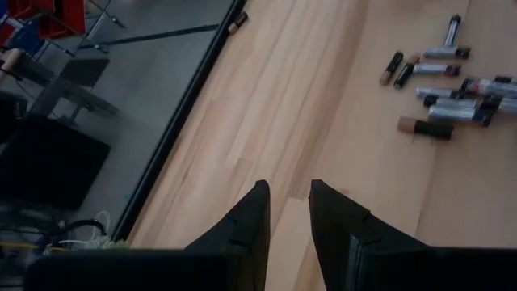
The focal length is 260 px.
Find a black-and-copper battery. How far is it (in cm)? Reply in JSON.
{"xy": [397, 57], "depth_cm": 31.0}
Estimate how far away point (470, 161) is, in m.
0.237
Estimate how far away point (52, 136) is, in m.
1.929
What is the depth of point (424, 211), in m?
0.238
